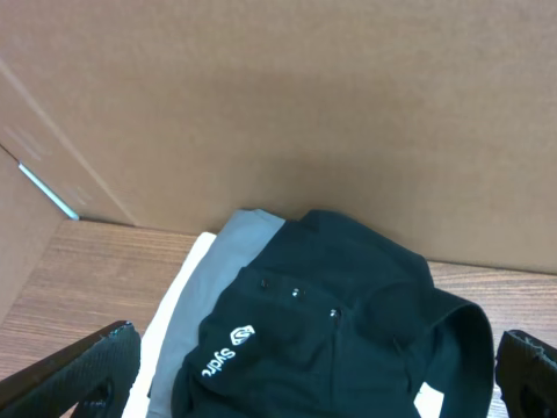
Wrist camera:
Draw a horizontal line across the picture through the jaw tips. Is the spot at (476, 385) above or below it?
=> below
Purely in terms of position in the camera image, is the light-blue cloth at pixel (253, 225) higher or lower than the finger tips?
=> higher
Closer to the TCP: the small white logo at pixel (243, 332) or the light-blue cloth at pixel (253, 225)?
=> small white logo
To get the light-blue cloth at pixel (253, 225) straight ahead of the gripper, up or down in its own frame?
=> down
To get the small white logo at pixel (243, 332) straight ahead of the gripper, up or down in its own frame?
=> down
